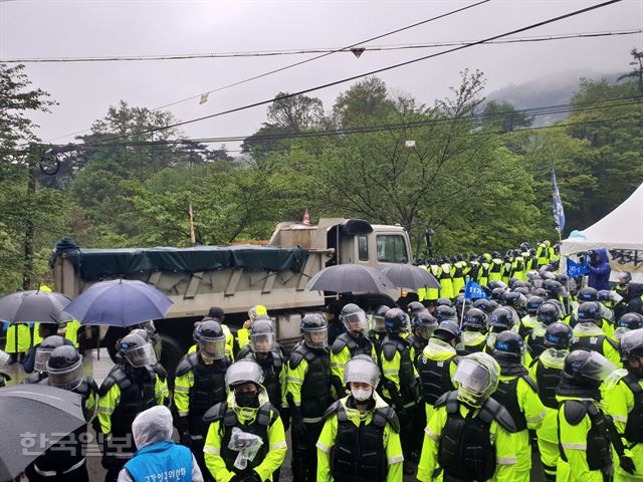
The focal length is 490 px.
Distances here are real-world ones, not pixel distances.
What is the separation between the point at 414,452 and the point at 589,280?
9.65m

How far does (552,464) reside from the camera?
454 centimetres

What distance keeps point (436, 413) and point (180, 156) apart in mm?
51361

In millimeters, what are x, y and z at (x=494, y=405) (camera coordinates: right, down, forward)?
(1237, 1173, 3473)

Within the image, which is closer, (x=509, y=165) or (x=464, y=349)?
(x=464, y=349)

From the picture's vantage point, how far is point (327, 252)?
1062 cm

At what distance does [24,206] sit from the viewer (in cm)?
1283

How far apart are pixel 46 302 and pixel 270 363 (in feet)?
10.9

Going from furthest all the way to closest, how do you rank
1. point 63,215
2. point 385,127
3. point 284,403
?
point 385,127 → point 63,215 → point 284,403

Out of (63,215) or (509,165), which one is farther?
(509,165)

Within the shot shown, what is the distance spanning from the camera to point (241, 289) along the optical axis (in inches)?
371

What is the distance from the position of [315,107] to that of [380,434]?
155 feet

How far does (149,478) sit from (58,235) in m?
13.5

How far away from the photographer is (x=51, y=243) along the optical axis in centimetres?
2181

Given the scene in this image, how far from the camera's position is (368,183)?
19906mm

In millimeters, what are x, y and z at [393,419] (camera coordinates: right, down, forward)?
(525, 1304, 3557)

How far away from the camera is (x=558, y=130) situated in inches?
1614

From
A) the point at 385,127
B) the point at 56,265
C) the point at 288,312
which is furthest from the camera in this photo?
the point at 385,127

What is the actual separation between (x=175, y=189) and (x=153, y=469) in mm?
23067

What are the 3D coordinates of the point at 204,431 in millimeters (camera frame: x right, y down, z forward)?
(-1242, 2020, 5160)

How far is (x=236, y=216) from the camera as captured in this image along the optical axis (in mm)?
18297

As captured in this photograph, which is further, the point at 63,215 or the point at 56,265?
the point at 63,215

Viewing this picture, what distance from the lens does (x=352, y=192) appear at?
2009 centimetres
